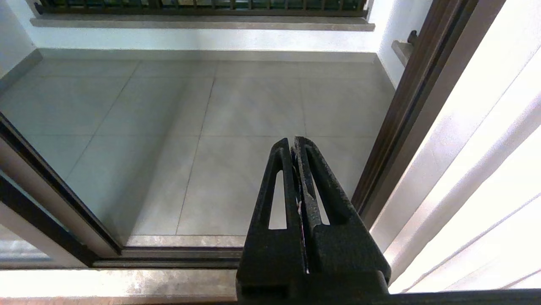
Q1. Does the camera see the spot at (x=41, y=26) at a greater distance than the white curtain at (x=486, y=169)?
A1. Yes.

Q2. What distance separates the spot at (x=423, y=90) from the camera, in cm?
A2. 48.5 cm.

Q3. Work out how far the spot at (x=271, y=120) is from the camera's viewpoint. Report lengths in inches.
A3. 61.0 in.

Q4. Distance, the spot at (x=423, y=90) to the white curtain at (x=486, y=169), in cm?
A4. 17.2 cm.

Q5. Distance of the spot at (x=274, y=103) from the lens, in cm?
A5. 164.2 cm.

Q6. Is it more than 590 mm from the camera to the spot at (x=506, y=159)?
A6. No.

